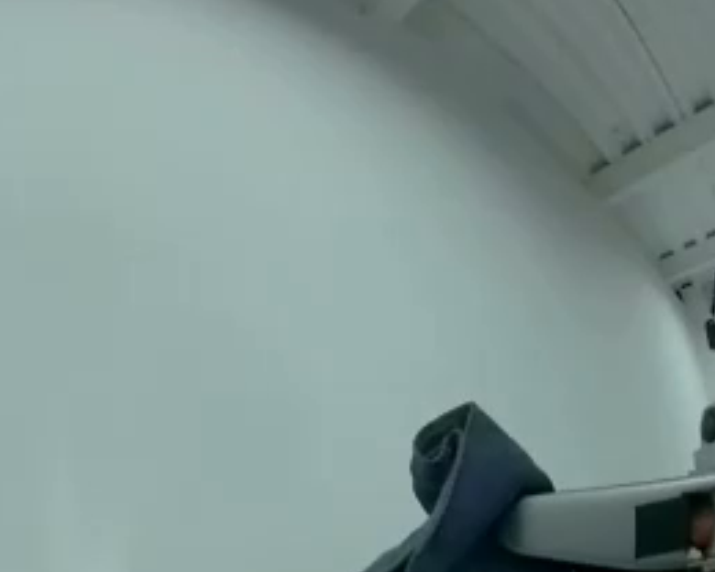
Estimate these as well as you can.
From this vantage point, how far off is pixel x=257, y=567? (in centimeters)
38.0
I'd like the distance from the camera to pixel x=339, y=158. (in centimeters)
89.0
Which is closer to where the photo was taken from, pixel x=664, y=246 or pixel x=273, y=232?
pixel x=273, y=232
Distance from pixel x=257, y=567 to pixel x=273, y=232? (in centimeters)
49.0
